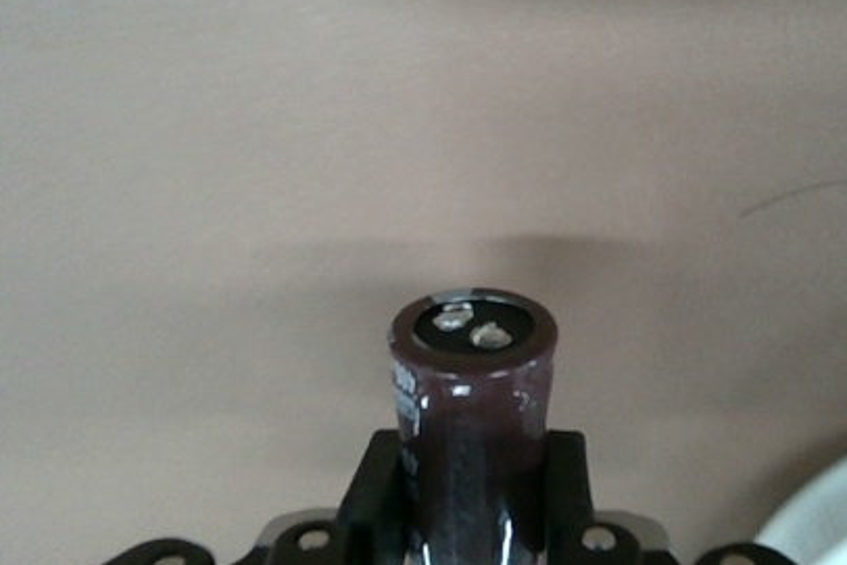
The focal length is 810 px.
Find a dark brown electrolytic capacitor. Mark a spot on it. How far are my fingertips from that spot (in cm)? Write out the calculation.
Where the fingertips would meet: at (475, 506), depth ≈ 16.4 cm
Dark brown electrolytic capacitor: at (476, 390), depth ≈ 13.1 cm
Forward = object depth − fingertip depth = 13.1 − 16.4 = -3.3 cm
Right of the fingertips ≈ 0.2 cm
Down from the fingertips ≈ -3.1 cm
Distance = √(forward² + right² + down²) = √((-3.3)² + 0.2² + (-3.1)²) = 4.5 cm
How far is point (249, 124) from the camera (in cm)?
17.8
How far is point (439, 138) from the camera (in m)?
0.177
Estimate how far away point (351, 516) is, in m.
0.127
